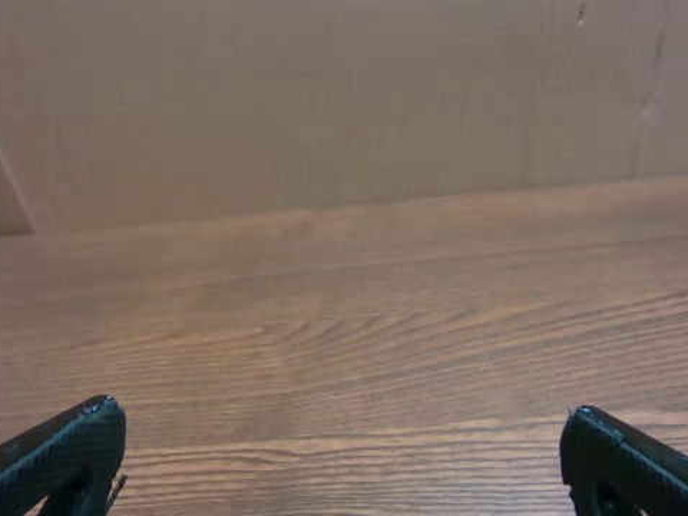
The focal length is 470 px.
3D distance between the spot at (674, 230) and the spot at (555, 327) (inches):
9
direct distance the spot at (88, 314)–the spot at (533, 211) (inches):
20
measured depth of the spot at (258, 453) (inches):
12
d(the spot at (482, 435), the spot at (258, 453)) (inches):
6
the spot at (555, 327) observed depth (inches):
15
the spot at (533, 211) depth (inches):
22
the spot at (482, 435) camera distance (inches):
11
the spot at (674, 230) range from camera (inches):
19
